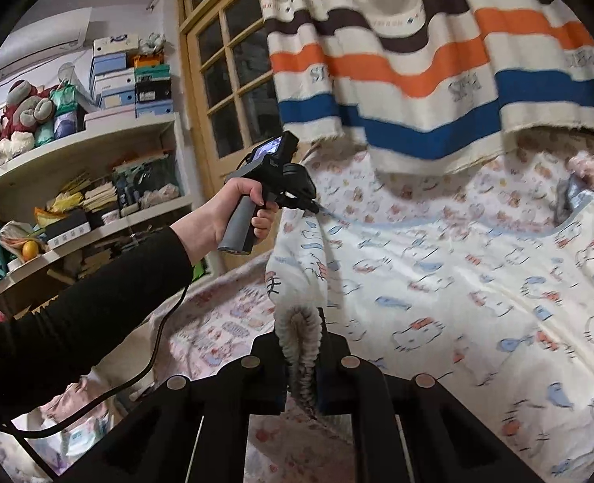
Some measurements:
### Say the depth of the spot at pixel (x=384, y=88). A rough figure will do. Tell me briefly.
It's roughly 368mm from the lens.

### Give me the range from the camera to the spot at pixel (x=262, y=198). A rough figure will do. Tell me briefly.
It's roughly 291mm from the lens.

### i need the depth for the spot at pixel (x=126, y=227)
A rough figure will do. Tell me briefly.
876mm from the camera.

### Is the camera more than 800mm away from the spot at pixel (x=356, y=49)? Return a boolean.
False

### Looking at this photo, is the spot at pixel (x=186, y=135) farther from the camera than the spot at pixel (x=458, y=330)? Return a boolean.
True

